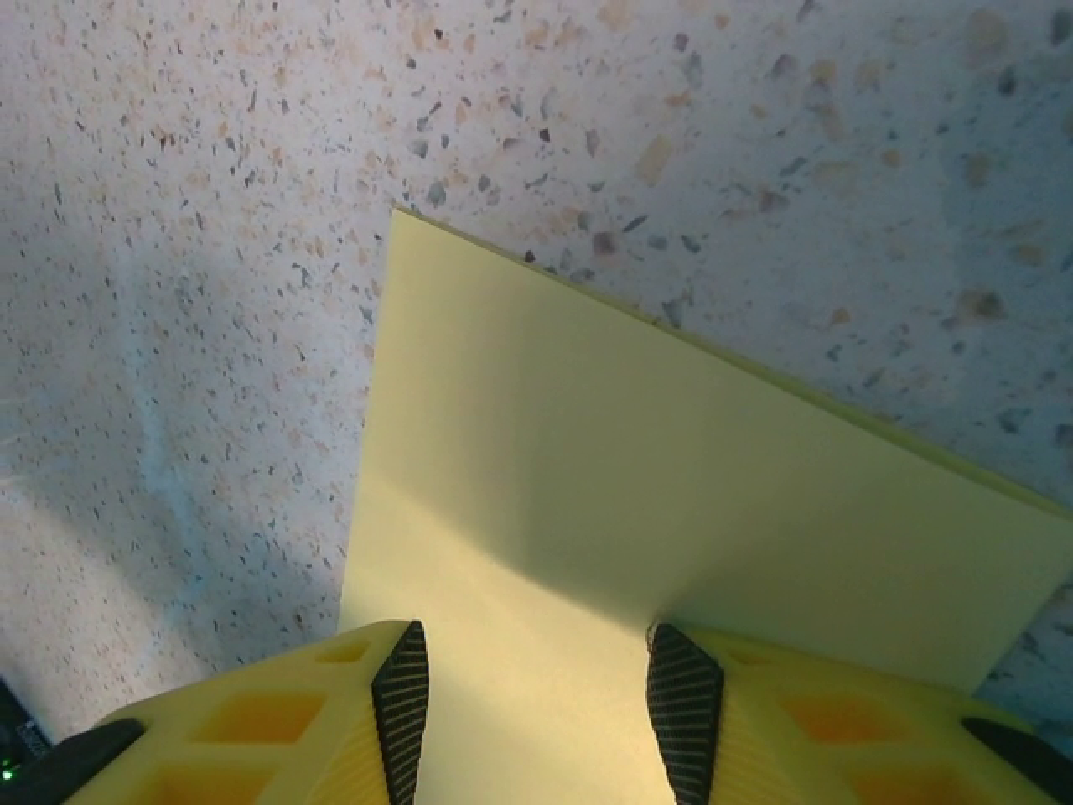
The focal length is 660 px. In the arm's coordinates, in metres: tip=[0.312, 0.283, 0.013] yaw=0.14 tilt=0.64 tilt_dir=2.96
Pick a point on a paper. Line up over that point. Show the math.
Paper: pixel (579, 478)
Where the gripper would land: (578, 626)
Offset right in the picture ≈ -0.001 m
Offset up in the picture ≈ 0.024 m
Picture right, in the arm's axes = (cos(yaw), sin(yaw)) = (cos(0.14), sin(0.14)) = (0.990, 0.140)
Picture up, in the arm's axes = (-sin(yaw), cos(yaw)) = (-0.140, 0.990)
Move = offset right · picture right + offset up · picture up = -0.001 · (0.990, 0.140) + 0.024 · (-0.140, 0.990) = (-0.004, 0.024) m
New position = tip + move = (0.312, 0.283) + (-0.004, 0.024) = (0.308, 0.307) m
Length of the move = √((-0.004)² + 0.024²) = 0.024 m
Lined up already (within 0.02 m)? 0.024 ≥ 0.02, so no
